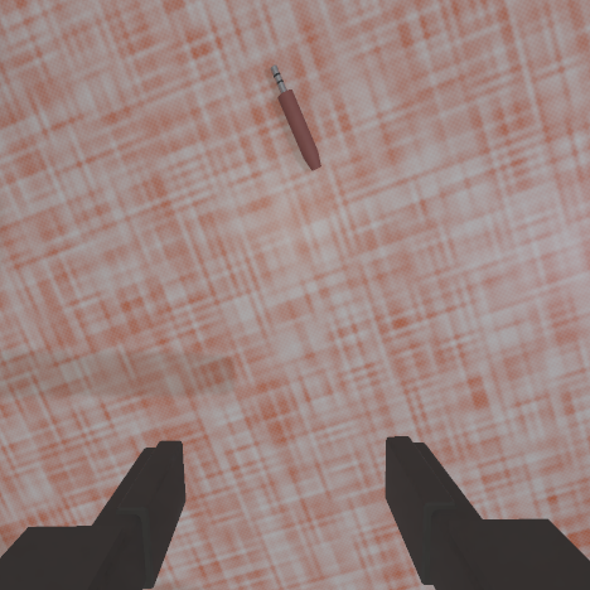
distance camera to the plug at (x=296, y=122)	20cm
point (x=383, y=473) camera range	23cm
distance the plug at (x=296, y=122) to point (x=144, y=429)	19cm
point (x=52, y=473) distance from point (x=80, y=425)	4cm
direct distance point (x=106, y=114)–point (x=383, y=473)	25cm
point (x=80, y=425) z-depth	23cm
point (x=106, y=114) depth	21cm
